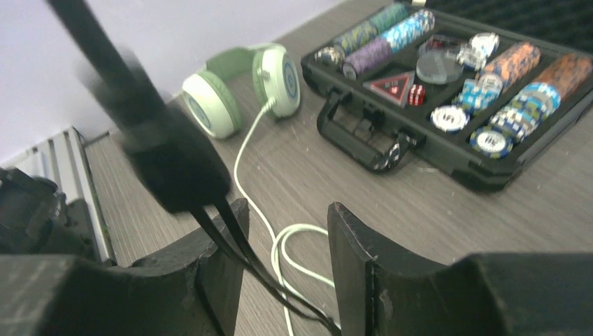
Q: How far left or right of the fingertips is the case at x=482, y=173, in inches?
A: 7.8 in right.
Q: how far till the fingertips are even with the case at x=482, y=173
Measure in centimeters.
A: 11.2 cm.
